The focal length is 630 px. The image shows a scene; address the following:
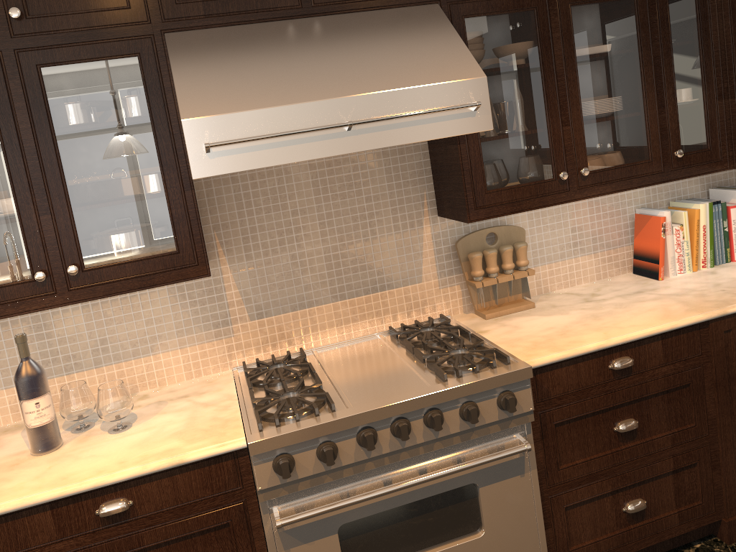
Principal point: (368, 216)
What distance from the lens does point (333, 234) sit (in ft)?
8.21

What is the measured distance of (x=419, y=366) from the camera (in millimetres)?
2174

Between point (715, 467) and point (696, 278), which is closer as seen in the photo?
point (715, 467)

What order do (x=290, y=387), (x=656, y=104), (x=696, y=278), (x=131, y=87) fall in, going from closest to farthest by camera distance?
(x=131, y=87) < (x=290, y=387) < (x=656, y=104) < (x=696, y=278)

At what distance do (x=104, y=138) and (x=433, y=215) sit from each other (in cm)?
128

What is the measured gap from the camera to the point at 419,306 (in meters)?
2.63

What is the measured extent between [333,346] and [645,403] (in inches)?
45.7

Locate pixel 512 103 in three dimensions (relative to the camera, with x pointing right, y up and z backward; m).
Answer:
(0.53, 0.41, -2.34)

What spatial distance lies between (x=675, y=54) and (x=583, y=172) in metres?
0.62

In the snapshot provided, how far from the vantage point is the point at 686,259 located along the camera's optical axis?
2.74 metres

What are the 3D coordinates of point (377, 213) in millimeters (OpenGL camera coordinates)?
(39, 9, -2543)

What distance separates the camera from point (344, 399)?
6.52 ft

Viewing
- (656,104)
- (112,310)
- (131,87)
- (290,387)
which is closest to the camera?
(131,87)

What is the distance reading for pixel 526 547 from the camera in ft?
7.02

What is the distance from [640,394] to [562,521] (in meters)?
0.52

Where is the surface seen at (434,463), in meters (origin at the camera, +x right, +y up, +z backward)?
(0.21, -0.79, -2.02)

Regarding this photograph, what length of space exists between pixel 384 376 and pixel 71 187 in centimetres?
117

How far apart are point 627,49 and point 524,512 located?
1735mm

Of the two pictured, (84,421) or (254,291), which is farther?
(254,291)

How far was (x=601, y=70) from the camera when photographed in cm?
242

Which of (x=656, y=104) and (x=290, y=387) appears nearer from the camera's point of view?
(x=290, y=387)

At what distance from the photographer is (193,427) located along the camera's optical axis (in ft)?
6.48

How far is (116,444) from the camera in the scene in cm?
194
